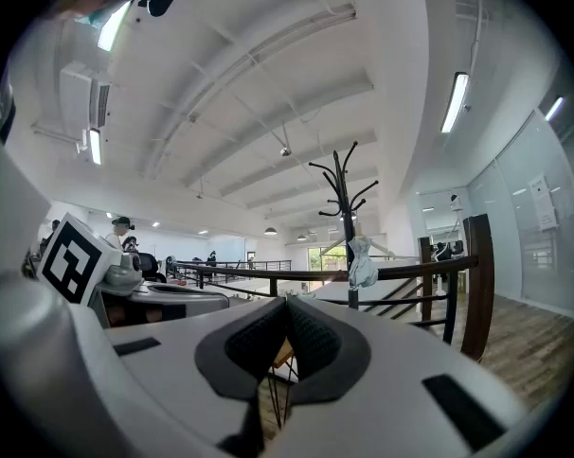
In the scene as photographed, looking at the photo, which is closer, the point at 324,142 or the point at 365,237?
the point at 365,237

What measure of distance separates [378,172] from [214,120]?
14.737ft

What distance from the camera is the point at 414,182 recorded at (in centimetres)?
183.5

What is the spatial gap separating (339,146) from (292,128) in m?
1.299

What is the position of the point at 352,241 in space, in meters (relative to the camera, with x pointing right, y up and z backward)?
(0.291, -0.057, -0.599)

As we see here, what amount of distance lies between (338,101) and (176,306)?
308.3 centimetres

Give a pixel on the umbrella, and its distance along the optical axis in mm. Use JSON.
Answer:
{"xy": [364, 264], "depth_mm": 544}

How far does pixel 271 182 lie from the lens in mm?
4516

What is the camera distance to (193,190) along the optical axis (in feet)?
14.424

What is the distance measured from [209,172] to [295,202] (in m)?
3.292

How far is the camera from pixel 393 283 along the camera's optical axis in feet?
6.186

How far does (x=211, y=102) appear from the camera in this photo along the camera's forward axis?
5.392ft

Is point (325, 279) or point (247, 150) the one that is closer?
point (325, 279)

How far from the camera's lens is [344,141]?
2.940m

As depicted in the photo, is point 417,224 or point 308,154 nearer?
point 417,224

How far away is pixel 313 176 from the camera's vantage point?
4129 mm

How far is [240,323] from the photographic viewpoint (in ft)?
0.210

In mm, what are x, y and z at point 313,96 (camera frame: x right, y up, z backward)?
(456, 2215, -1869)

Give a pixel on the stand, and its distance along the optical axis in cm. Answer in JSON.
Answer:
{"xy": [346, 214], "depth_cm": 68.5}
